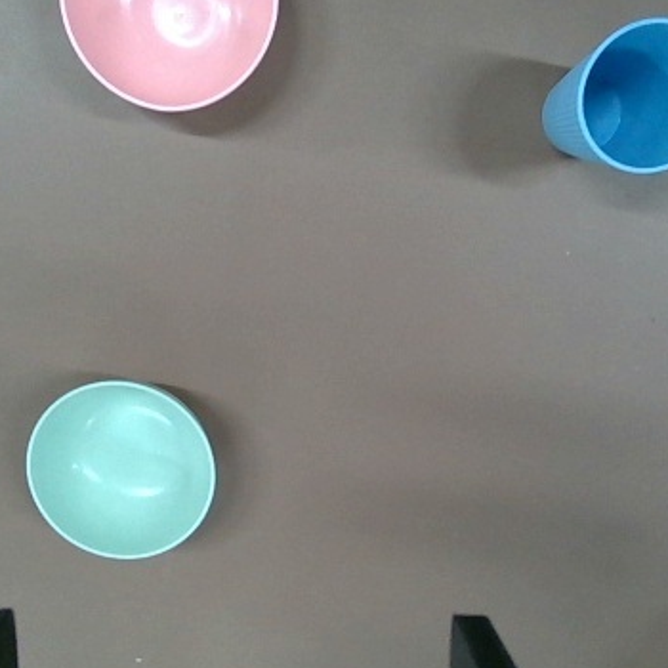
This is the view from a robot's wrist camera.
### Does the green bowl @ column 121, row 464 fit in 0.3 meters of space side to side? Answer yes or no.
Yes

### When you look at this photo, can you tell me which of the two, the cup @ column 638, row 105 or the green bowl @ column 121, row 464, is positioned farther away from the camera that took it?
The green bowl, by depth.

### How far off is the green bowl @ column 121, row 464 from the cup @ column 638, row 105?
Roughly 17.8 inches.

